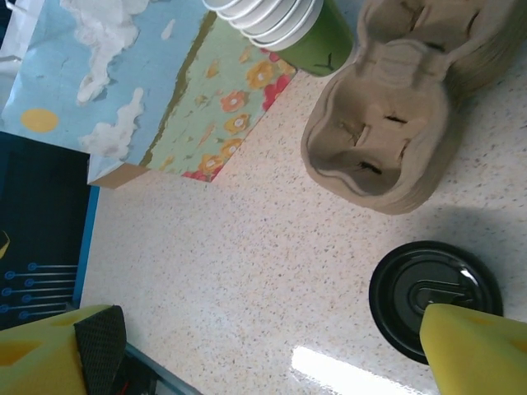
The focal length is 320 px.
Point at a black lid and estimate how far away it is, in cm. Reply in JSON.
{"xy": [422, 273], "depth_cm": 25.9}
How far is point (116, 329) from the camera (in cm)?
9.0
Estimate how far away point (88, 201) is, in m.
0.801
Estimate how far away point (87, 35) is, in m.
0.276
